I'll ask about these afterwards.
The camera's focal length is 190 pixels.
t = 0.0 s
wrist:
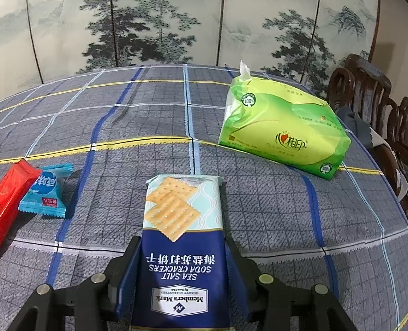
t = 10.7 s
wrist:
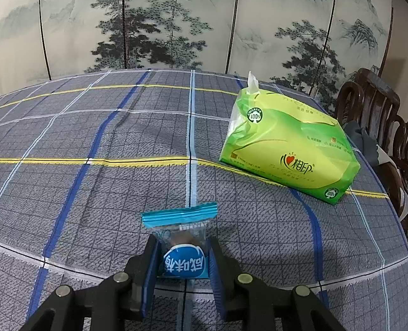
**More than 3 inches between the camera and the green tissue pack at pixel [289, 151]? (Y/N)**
Y

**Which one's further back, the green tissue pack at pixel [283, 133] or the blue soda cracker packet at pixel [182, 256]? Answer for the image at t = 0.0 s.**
the green tissue pack

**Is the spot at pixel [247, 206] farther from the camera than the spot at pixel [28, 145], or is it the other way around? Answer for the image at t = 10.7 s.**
the spot at pixel [28, 145]

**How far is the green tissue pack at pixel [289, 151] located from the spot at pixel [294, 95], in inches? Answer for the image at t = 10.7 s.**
14.0 inches

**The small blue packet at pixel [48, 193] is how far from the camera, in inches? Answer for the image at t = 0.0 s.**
4.4 inches

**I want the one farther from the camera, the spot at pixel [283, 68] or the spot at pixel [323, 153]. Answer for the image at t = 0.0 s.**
the spot at pixel [283, 68]

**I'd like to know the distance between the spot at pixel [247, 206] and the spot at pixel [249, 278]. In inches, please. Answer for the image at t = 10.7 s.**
3.3 inches

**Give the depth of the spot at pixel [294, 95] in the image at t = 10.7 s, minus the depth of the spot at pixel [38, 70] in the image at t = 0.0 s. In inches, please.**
-10.0 inches

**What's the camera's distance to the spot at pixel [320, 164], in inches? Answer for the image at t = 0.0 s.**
6.8 inches

